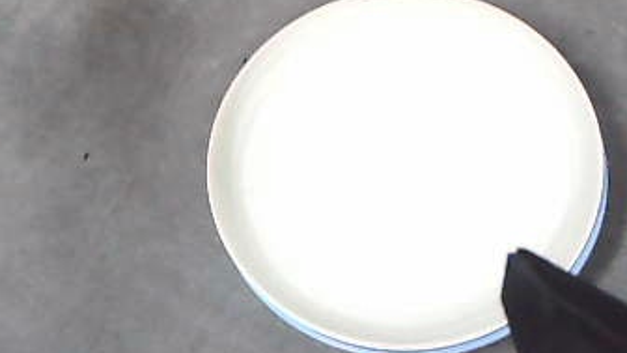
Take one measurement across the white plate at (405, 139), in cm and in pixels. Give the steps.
Physical span ≈ 20.5 cm
Opposite edges: (263, 298), (548, 42)
Apparent span = √((548 − 263)² + (298 − 42)²) = 383 px
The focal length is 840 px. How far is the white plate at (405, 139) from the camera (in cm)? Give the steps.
Distance from the camera = focal length × physical span ÷ apparent span = 840 × 20.5 ÷ 383 = 45.0 cm
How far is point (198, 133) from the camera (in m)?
0.527
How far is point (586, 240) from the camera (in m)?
0.406
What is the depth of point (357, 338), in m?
0.417
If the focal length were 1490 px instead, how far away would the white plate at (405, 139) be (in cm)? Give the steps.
Distance from the camera = focal length × physical span ÷ apparent span = 1490 × 20.5 ÷ 383 = 79.8 cm
